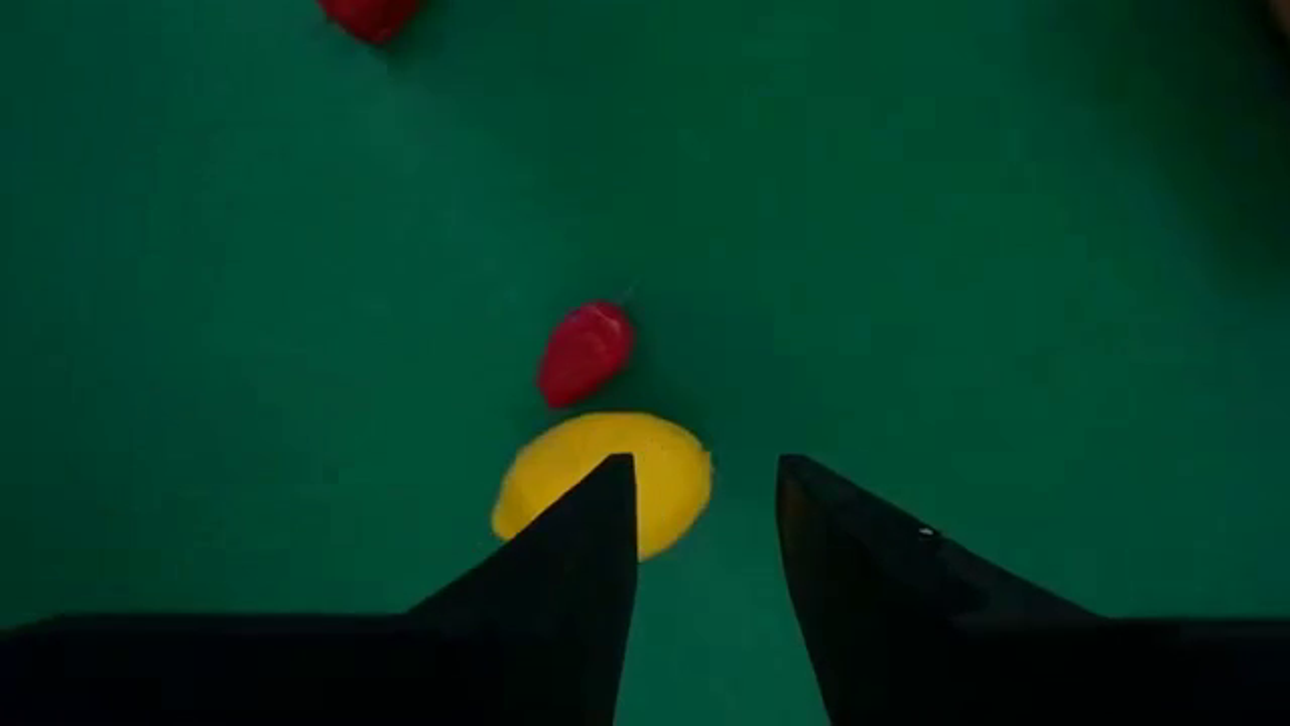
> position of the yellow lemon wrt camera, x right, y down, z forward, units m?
(-0.025, 0.025, 0.198)
